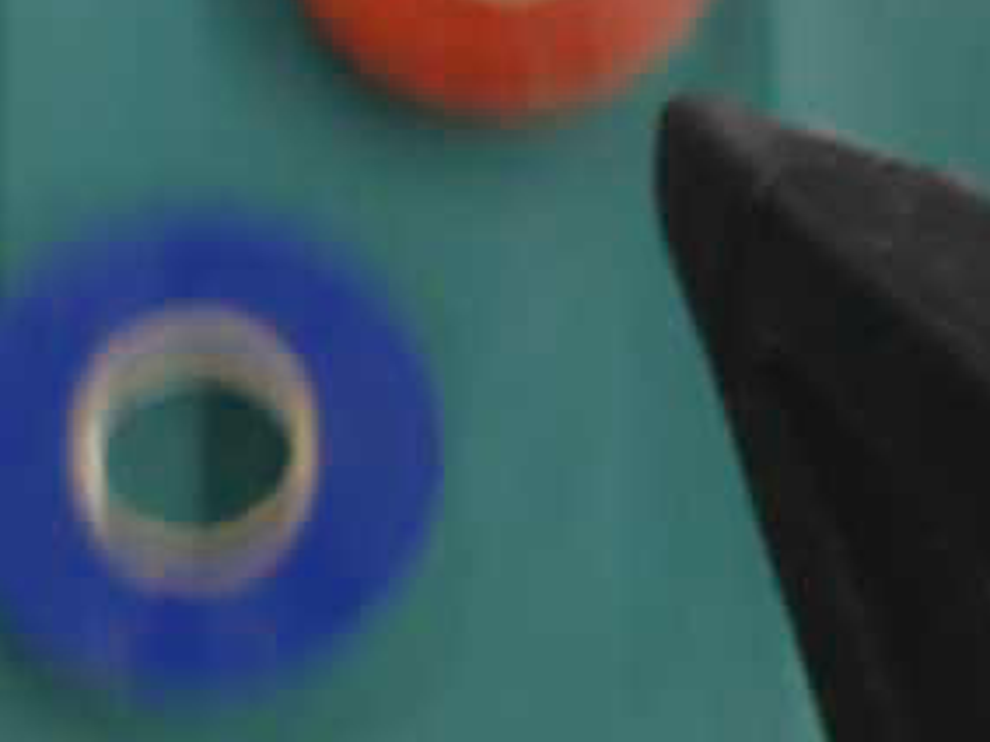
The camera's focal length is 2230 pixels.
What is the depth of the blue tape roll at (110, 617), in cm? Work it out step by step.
Physical size ≈ 7.0 cm
Opposite edges: (194, 218), (194, 687)
Size in the image = 687 - 218 = 469 px
Distance from the camera = focal length × physical size / size in the image = 2230 × 7.0 / 469 = 33.3 cm
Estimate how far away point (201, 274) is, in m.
0.34
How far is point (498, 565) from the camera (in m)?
0.35
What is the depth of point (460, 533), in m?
0.35
